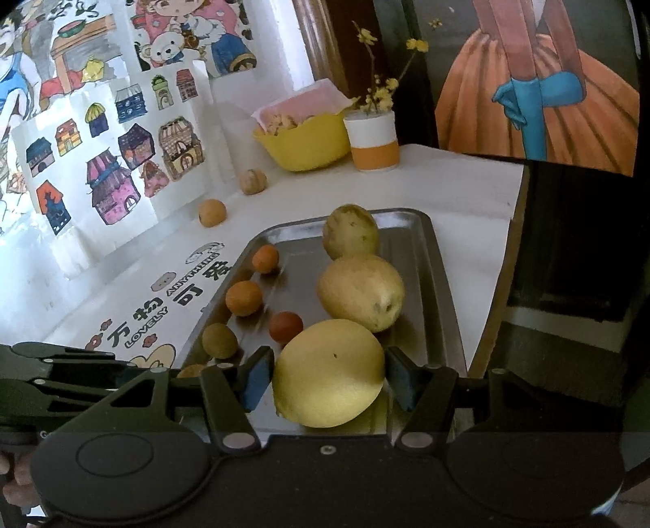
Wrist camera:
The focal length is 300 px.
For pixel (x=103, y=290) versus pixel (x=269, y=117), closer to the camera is pixel (x=103, y=290).
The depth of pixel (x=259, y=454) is 51 millimetres.
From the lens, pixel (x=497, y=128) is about 615 millimetres away.
